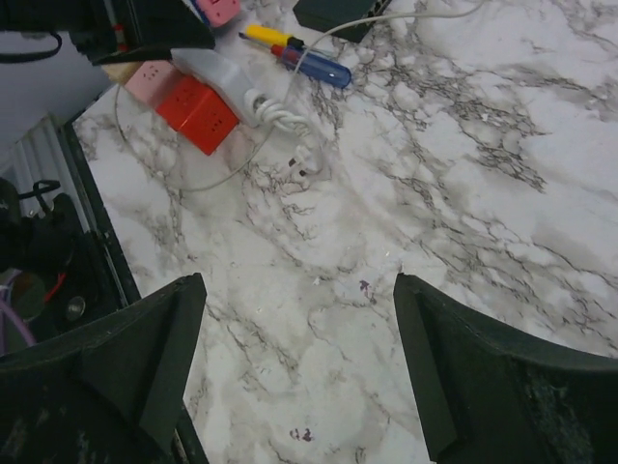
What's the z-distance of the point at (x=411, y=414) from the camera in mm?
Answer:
294 mm
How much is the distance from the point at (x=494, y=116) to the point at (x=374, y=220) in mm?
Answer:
150 mm
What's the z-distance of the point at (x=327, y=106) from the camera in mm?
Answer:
430 mm
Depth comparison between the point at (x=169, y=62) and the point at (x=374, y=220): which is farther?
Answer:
the point at (x=169, y=62)
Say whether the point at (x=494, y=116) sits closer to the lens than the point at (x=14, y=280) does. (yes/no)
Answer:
yes
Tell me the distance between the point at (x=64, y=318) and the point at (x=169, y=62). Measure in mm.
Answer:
337 mm
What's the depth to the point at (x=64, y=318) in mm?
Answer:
451 mm
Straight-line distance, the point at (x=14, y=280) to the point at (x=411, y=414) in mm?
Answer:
543 mm
